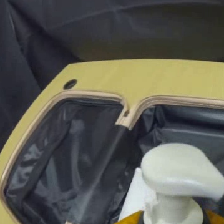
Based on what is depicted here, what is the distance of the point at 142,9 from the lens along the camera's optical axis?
0.469 meters

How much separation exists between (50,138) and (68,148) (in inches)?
2.26

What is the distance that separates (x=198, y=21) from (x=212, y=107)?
1.096 ft

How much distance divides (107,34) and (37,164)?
402 millimetres

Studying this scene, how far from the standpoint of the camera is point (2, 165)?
17.78 inches

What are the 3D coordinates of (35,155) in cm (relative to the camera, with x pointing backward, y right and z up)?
(-39.4, -16.3, -9.1)

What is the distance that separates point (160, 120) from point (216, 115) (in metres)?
0.101

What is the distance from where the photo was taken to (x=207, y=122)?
309 millimetres

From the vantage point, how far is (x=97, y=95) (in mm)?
442

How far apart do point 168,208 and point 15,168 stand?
0.380 meters

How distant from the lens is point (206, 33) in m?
0.489

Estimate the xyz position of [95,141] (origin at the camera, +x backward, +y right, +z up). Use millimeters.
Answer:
(-372, -31, -60)

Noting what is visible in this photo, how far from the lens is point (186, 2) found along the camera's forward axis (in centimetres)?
44.2

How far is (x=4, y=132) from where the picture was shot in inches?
29.19

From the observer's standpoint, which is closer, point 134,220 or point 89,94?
point 134,220

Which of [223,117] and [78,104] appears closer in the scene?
[223,117]

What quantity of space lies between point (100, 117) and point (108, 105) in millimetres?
37

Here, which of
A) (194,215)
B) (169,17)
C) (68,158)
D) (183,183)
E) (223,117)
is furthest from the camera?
(169,17)

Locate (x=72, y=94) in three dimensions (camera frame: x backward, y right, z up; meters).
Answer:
(-0.470, -0.093, 0.049)

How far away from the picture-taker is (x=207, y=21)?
46.5cm

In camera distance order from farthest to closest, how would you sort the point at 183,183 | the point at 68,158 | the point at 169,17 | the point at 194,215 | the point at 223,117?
the point at 169,17, the point at 68,158, the point at 223,117, the point at 194,215, the point at 183,183

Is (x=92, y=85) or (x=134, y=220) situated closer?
(x=134, y=220)

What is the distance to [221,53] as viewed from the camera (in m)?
0.514
